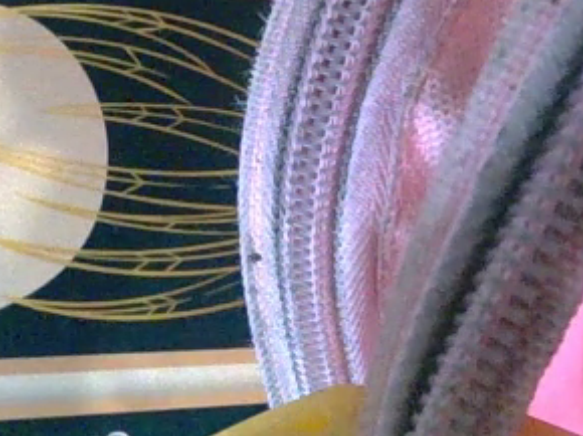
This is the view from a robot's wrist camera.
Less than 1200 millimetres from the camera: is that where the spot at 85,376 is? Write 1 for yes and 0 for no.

1

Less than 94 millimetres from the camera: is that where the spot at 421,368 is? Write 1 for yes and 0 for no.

1

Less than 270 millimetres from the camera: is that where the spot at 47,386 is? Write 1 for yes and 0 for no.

0

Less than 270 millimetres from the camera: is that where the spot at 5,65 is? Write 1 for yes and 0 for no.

0

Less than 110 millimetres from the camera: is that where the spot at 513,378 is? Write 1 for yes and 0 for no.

1

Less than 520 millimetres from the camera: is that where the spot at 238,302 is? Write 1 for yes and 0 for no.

0

